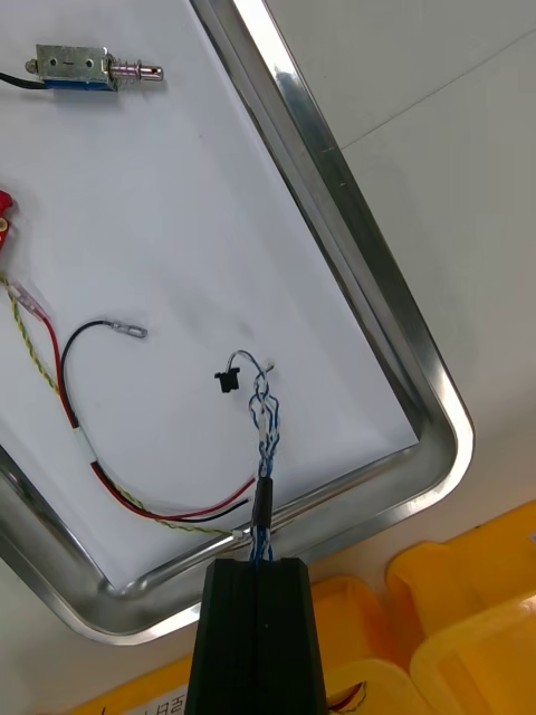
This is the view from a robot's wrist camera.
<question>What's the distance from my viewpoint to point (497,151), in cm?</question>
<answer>~21.4 centimetres</answer>
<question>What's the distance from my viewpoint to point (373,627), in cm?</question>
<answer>~25.8 centimetres</answer>
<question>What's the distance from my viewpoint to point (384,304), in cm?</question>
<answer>~20.7 centimetres</answer>
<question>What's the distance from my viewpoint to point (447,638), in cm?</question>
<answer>~21.9 centimetres</answer>
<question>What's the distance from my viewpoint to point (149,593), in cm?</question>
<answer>~27.3 centimetres</answer>
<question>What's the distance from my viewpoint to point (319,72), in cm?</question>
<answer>~20.2 centimetres</answer>
